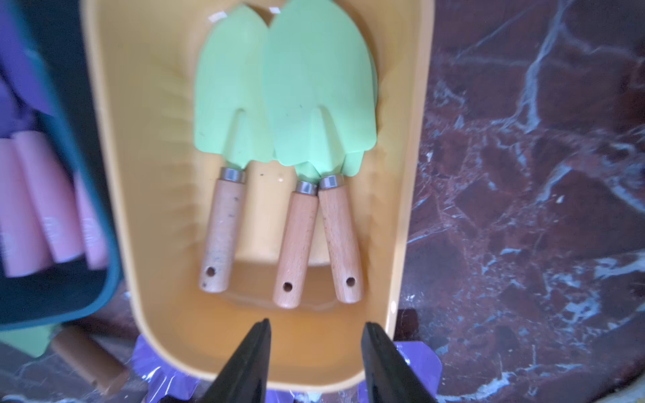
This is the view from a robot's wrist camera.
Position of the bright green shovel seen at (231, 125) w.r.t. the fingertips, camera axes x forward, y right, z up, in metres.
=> (0.075, -0.063, 0.105)
